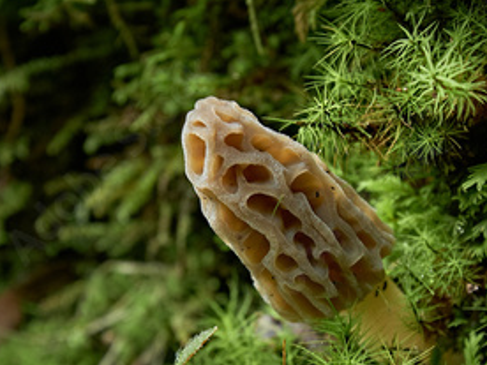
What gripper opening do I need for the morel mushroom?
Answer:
32mm
